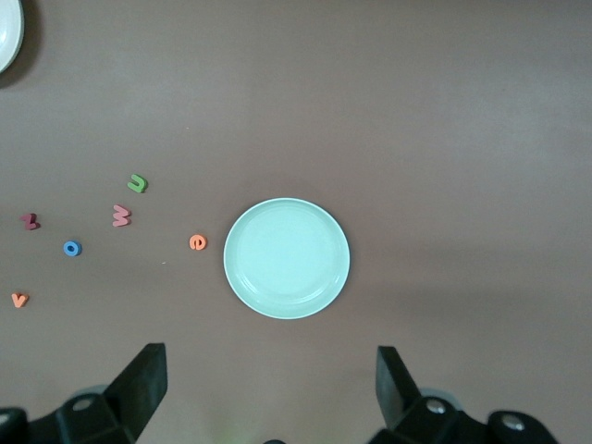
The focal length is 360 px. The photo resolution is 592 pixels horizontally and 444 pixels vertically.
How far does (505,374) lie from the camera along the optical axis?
615mm

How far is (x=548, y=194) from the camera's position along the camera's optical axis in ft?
1.824

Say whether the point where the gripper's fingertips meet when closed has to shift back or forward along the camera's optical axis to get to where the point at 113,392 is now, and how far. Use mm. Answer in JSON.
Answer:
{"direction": "back", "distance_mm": 50}

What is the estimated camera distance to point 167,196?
0.573 meters

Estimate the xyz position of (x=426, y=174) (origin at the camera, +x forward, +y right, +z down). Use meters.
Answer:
(0.556, 0.200, -0.076)

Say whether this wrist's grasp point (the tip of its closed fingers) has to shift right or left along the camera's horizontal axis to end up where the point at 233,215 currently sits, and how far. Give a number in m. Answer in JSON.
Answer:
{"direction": "left", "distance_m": 0.093}

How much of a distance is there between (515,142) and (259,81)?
0.401 metres

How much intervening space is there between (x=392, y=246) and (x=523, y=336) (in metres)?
0.277

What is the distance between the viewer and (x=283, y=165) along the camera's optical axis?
0.559 metres

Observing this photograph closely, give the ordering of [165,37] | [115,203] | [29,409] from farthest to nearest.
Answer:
[29,409] > [115,203] > [165,37]

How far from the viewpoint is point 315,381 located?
0.629 meters

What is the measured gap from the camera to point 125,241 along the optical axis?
0.590 meters

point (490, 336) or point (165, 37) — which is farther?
point (490, 336)

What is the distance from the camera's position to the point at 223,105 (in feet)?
1.786

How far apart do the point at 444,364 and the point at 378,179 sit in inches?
13.47

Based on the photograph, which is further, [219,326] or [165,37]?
[219,326]

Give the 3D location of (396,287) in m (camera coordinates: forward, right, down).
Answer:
(0.591, 0.162, 0.105)

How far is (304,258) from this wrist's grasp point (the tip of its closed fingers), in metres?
0.420

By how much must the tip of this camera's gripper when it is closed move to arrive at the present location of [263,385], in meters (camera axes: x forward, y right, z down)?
(0.470, -0.052, 0.228)

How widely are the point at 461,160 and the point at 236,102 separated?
35.6cm

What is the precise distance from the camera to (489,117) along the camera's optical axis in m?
0.537

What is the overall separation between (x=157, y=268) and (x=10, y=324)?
0.954 ft

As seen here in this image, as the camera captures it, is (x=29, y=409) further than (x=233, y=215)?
Yes

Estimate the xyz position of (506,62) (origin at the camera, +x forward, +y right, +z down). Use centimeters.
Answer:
(52.1, 30.6, -23.7)

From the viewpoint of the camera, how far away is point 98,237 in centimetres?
59.0

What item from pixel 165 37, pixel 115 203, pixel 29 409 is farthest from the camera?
pixel 29 409

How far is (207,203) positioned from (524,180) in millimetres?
499
